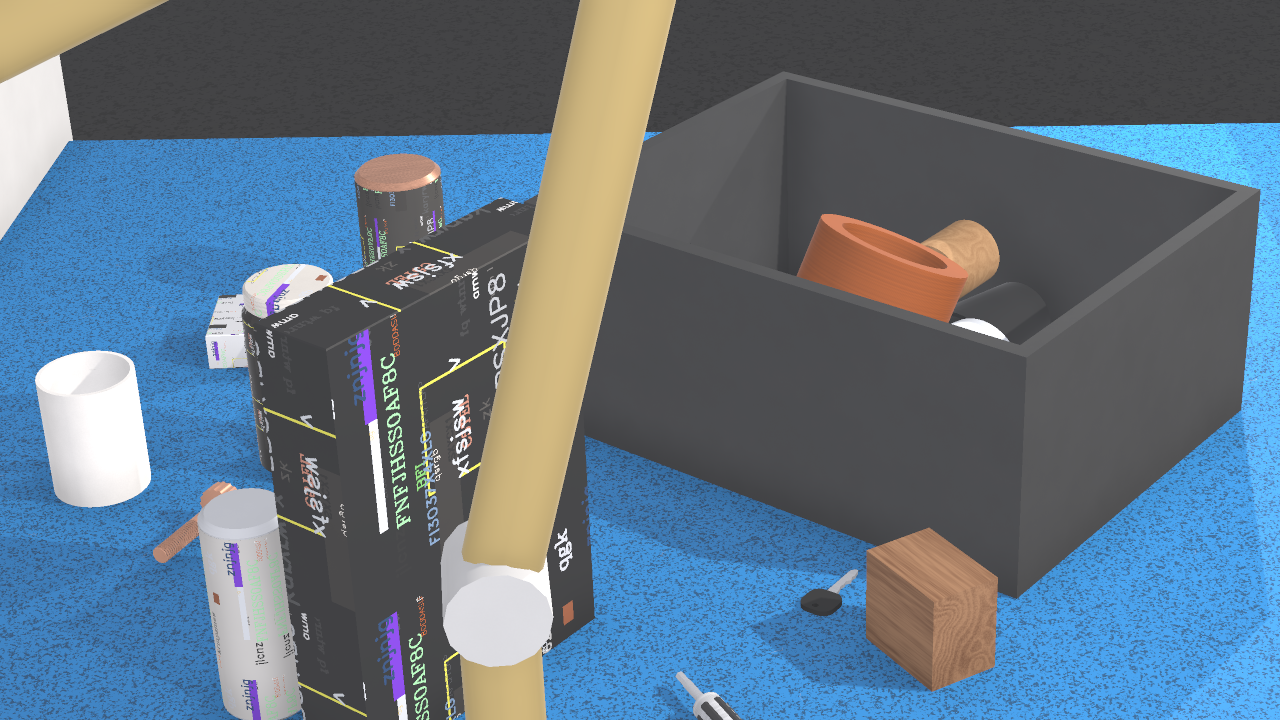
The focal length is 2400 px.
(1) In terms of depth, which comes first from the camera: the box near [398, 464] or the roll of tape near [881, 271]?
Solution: box
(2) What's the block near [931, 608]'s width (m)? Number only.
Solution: 0.08
